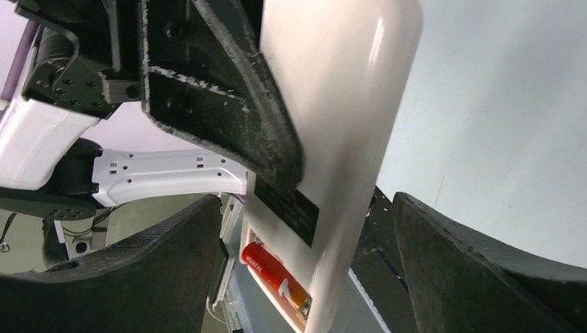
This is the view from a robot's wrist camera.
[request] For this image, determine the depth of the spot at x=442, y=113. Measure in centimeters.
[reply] Somewhere near 39.2 cm.
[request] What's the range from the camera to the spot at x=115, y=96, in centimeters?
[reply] About 14.8 cm from the camera.
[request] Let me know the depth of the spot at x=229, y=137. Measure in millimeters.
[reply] About 130 mm from the camera.
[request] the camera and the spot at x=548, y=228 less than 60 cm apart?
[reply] yes
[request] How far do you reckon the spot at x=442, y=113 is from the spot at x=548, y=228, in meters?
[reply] Close to 0.162 m.
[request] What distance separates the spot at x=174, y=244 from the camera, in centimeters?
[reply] Close to 9.7 cm.
